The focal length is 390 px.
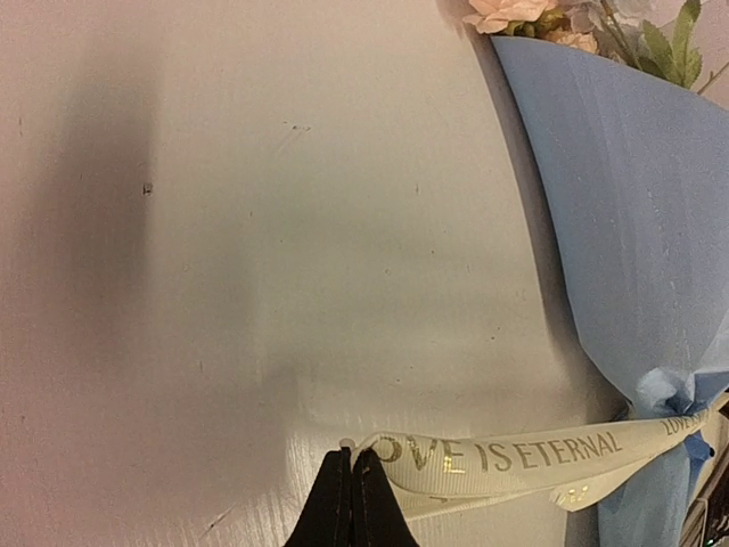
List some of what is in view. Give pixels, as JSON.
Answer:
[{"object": "ribbon", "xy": [513, 455]}]

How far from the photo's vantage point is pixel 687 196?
0.122m

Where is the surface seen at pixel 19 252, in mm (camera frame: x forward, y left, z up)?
(97, 113, 5)

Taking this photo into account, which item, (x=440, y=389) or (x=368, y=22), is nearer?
(x=440, y=389)

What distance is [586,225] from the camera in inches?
6.32

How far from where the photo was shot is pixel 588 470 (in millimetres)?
120

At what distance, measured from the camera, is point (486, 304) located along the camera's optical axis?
172mm

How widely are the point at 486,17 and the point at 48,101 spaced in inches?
8.99

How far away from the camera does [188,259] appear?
12.3 centimetres

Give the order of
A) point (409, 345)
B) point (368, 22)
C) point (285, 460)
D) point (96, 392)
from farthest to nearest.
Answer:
point (368, 22), point (409, 345), point (285, 460), point (96, 392)

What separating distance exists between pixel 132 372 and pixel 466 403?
0.133 m

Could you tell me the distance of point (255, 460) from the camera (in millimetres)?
119

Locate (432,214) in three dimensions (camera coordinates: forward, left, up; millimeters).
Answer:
(168, -34, 23)

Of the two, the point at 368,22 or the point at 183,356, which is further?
the point at 368,22

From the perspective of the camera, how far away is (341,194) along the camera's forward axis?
0.496 feet

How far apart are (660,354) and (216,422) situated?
0.588 ft

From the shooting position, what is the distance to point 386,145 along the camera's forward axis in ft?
0.542

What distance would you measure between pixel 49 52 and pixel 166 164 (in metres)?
0.080
